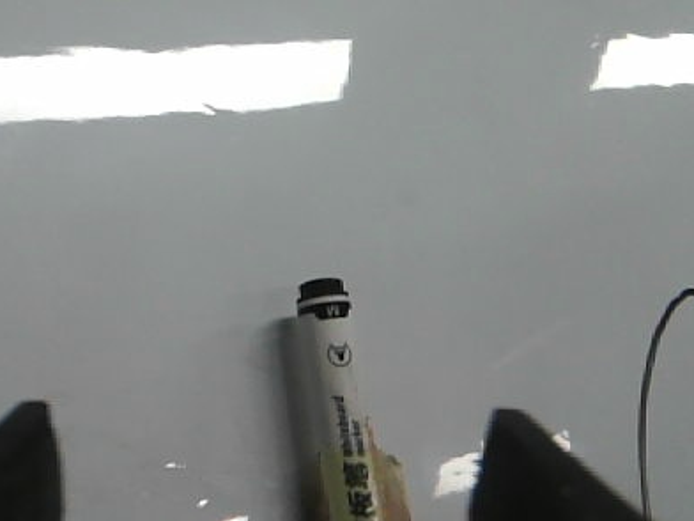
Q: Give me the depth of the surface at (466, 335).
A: about 11.5 in
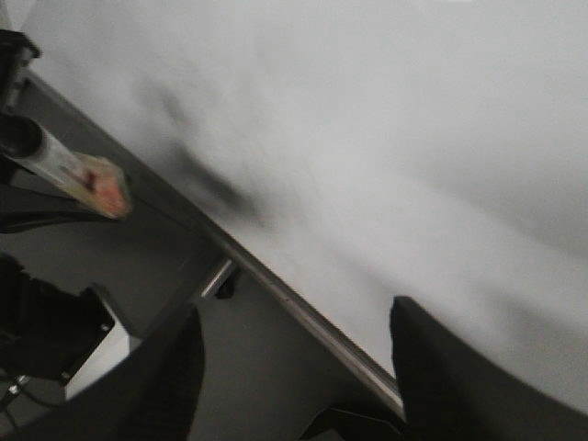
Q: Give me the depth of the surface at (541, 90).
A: about 5.7 in
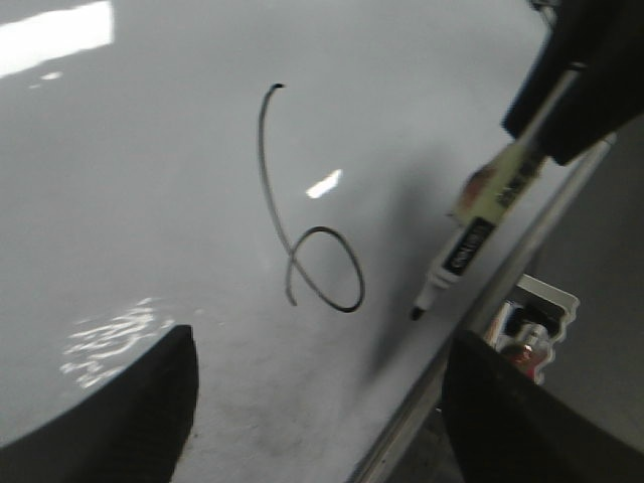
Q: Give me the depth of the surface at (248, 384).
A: about 9.4 in
